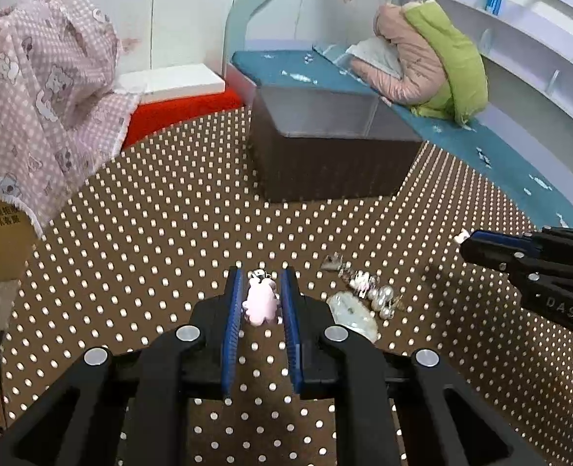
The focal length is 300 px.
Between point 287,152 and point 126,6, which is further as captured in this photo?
point 126,6

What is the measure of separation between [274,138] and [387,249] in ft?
0.42

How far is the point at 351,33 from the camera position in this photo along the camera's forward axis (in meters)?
1.57

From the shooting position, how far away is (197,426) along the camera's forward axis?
131mm

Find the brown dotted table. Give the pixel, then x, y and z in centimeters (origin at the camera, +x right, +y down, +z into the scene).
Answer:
(163, 228), at (-9.3, -0.2, 21.4)

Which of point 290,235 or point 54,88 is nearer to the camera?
point 290,235

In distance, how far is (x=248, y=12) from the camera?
1189 millimetres

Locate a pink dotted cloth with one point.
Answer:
(1, 101)

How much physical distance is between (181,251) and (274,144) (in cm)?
10.3

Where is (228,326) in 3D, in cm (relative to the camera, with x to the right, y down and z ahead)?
(-1.7, 2.8, 8.5)

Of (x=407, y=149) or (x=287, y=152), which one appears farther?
(x=407, y=149)

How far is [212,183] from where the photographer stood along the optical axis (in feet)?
0.85

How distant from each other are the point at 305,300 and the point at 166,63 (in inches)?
59.15

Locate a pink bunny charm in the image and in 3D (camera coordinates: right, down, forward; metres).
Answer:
(261, 302), at (-0.010, 0.029, 0.123)

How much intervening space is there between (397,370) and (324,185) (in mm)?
199

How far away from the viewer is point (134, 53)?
3.526 ft

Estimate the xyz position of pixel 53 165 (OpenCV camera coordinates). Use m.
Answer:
(-0.553, -0.147, 0.543)

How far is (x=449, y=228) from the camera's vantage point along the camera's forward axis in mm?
278

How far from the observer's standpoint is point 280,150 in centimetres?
21.5

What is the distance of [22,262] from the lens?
0.72m
